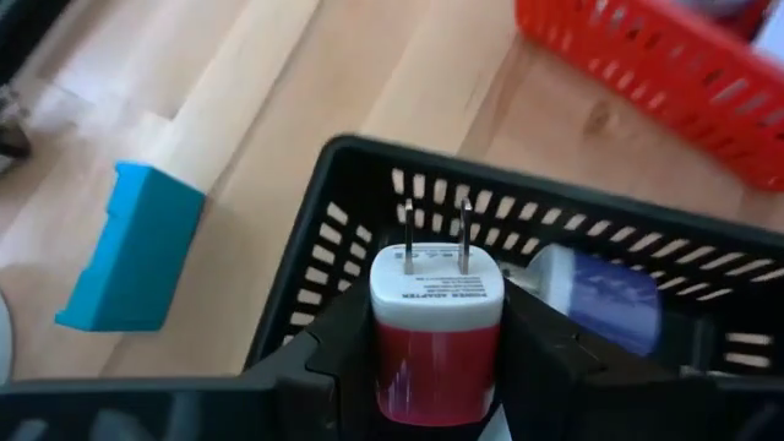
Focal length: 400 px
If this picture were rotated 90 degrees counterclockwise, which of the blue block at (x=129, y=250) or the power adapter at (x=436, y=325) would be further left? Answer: The blue block
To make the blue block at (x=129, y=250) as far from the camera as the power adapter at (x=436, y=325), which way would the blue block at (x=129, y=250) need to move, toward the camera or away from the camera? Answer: Toward the camera
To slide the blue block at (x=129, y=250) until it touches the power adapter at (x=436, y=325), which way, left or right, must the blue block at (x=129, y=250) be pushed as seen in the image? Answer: Right
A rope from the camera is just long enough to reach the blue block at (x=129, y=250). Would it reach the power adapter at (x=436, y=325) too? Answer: Yes
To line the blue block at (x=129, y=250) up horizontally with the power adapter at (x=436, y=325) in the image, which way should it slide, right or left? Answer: Right
